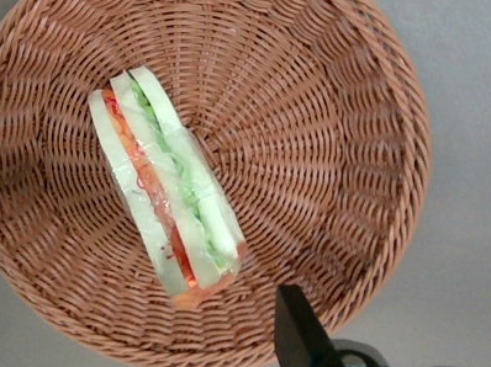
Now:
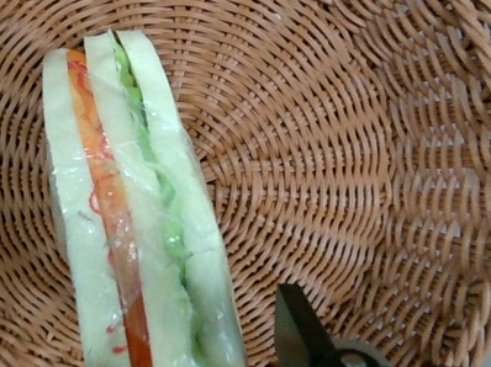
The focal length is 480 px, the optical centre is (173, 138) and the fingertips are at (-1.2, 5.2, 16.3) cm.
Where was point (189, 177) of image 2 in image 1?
[191, 156]
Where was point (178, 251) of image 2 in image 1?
[191, 200]
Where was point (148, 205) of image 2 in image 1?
[170, 178]
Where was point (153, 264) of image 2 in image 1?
[178, 209]
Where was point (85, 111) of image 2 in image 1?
[122, 129]
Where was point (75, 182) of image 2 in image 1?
[126, 174]
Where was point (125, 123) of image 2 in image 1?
[147, 131]
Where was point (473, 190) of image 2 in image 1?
[386, 178]
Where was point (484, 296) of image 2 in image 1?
[385, 246]
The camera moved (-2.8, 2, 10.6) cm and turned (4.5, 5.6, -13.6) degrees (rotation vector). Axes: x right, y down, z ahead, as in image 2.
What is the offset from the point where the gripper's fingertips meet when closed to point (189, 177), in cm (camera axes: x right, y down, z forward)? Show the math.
Match in image 1: (191, 156)
Lens distortion: small
Without the rotation = (191, 156) rotated by (-4.5, -5.6, 13.6) degrees = (135, 192)
Disparity in x = 135 − 189 = -54 px
Pixels from centre = 135 − 173 = -38 px
Depth = (focal length × move right − pixels from centre × move ahead) ÷ disparity = (480 × (-2.8) − (-38) × 10.6) ÷ (-54) = (-1344 − (-402.8)) ÷ (-54) = -941.2 ÷ (-54) = 17.4 cm
Right of the camera = (x − centre x) × depth ÷ focal length = (189 − 173) × 17.4 ÷ 480 = 0.6 cm
Down from the camera = (y − centre y) × depth ÷ focal length = (177 − 138) × 17.4 ÷ 480 = 1.4 cm
From the fingertips = (right, down, depth) − fingertips = (0.6, 1.4, 17.4) − (-1.2, 5.2, 16.3) = (1.8, -3.8, 1.1) cm
Would closing now pinch that exact spot? no
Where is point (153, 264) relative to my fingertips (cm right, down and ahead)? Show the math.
Match in image 1: (178, 209)
Lens distortion: small
Without the rotation = (178, 209) rotated by (-4.5, -5.6, 13.6) degrees = (109, 242)
Disparity in x = 109 − 153 = -44 px
Pixels from centre = 109 − 173 = -64 px
Depth = (focal length × move right − pixels from centre × move ahead) ÷ disparity = (480 × (-2.8) − (-64) × 10.6) ÷ (-44) = (-1344 − (-678.4)) ÷ (-44) = -665.6 ÷ (-44) = 15.1 cm
Right of the camera = (x − centre x) × depth ÷ focal length = (153 − 173) × 15.1 ÷ 480 = -0.6 cm
Down from the camera = (y − centre y) × depth ÷ focal length = (264 − 138) × 15.1 ÷ 480 = 4.0 cm
From the fingertips = (right, down, depth) − fingertips = (-0.6, 4.0, 15.1) − (-1.2, 5.2, 16.3) = (0.6, -1.2, -1.2) cm
Would closing now pinch that exact spot? maybe
